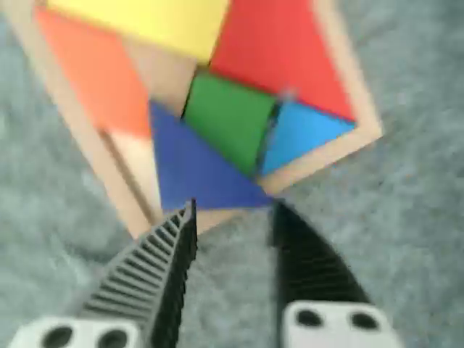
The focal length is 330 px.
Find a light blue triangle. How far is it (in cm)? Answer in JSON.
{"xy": [303, 128], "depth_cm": 14.2}
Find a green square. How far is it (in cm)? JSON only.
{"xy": [228, 112], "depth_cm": 13.9}
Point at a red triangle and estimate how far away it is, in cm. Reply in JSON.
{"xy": [270, 48], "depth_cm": 13.7}
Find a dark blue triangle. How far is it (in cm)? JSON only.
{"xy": [192, 170], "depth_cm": 12.7}
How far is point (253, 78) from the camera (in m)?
0.138
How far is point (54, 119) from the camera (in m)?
0.144
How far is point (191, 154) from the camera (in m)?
0.125
